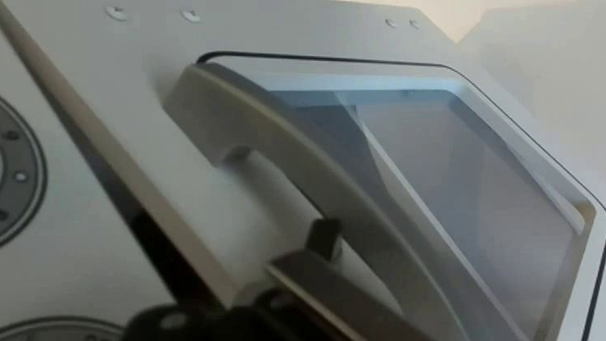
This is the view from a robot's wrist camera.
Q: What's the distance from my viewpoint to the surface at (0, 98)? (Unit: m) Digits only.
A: 0.165
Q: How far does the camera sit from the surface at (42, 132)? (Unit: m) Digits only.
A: 0.167
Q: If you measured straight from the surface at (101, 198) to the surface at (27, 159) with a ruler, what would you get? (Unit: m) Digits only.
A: 0.019
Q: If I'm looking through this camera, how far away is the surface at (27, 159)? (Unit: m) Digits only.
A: 0.159
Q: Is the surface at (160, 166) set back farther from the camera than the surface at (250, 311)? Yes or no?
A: Yes
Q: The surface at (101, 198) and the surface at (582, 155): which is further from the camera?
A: surface at (582, 155)
